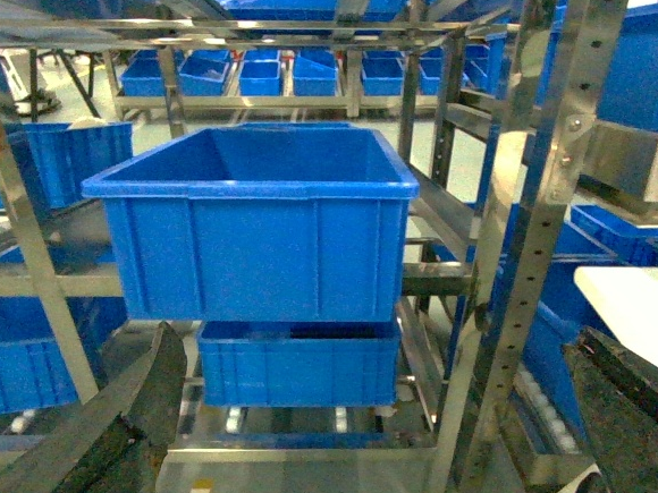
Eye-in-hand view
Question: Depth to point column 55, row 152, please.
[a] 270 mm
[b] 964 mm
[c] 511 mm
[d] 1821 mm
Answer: [b]

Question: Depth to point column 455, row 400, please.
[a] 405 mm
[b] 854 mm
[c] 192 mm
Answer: [b]

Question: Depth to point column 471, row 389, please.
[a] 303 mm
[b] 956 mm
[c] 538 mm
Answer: [b]

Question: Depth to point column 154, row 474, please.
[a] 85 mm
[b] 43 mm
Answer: [a]

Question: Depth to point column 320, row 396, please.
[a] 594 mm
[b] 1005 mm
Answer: [b]

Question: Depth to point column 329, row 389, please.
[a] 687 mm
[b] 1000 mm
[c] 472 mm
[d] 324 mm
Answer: [b]

